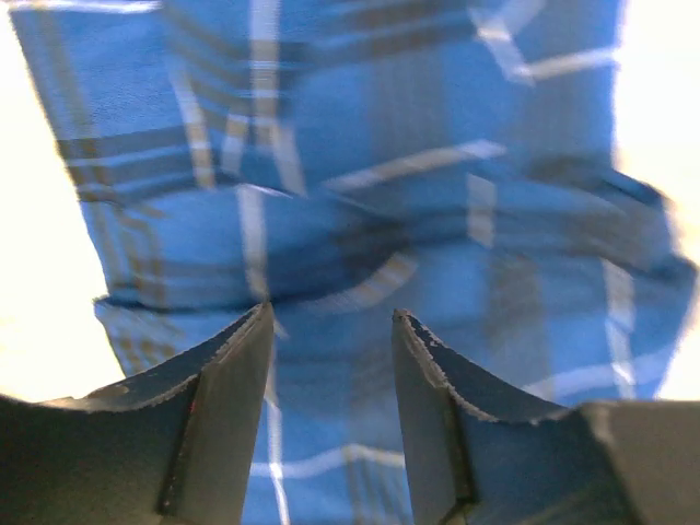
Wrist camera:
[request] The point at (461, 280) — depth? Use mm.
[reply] roughly 209 millimeters
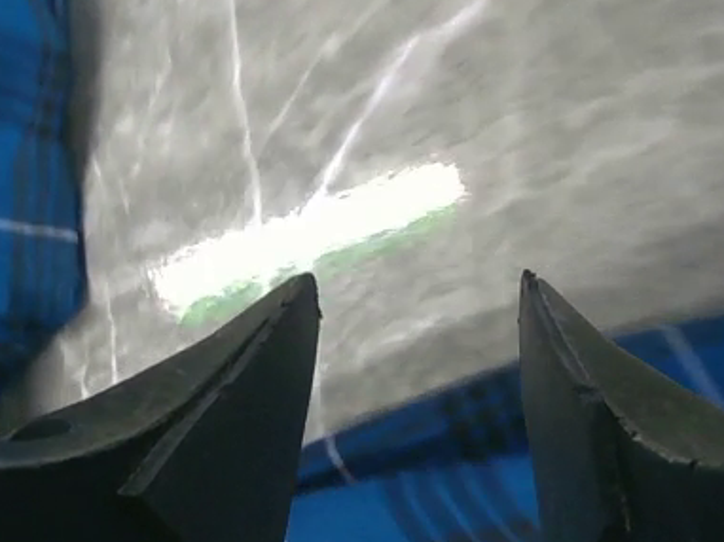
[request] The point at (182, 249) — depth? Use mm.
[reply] roughly 328 millimeters
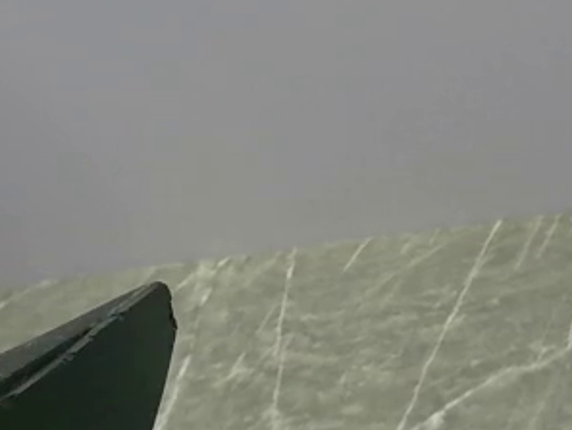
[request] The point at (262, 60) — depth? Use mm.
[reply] roughly 785 millimeters
